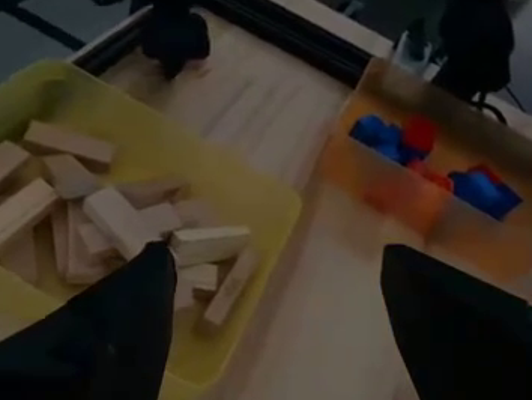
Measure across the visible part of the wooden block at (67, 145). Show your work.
True span ≈ 7.6 cm
Endpoints: (27, 132), (111, 160)
Span in the image = √((111 - 27)² + (160 - 132)²) = 89 px
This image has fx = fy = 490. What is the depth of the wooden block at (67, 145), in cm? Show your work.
Distance = focal length × true span / span in the image = 490 × 7.6 / 89 = 41.8 cm
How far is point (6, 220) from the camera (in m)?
0.347
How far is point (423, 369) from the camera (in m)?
0.088
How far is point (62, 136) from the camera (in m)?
0.434
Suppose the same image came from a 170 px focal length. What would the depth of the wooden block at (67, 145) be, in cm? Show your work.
Distance = focal length × true span / span in the image = 170 × 7.6 / 89 = 14.5 cm
